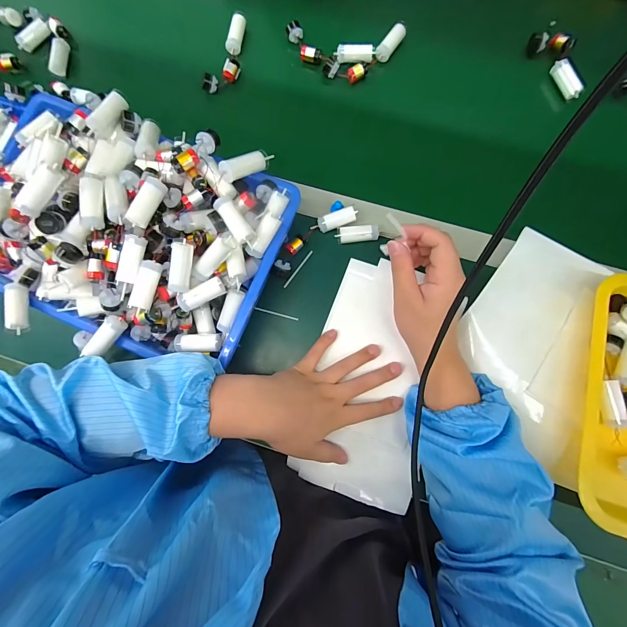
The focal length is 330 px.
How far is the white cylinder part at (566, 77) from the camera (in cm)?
43.7
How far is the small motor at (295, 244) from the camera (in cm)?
41.7
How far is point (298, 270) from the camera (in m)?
0.421
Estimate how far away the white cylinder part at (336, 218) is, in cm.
41.5
